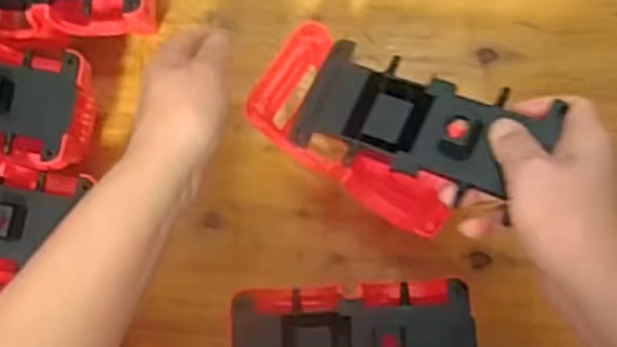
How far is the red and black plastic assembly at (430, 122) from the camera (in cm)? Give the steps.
Opposite edges: (272, 60), (552, 151)
Real size ~ 17.6 cm
Apparent size = sqrt((552 - 272)**2 + (151 - 60)**2) = 294 px
Focal length ~ 760 px
Depth = focal length * real size / apparent size = 760 * 17.6 / 294 = 45.5 cm
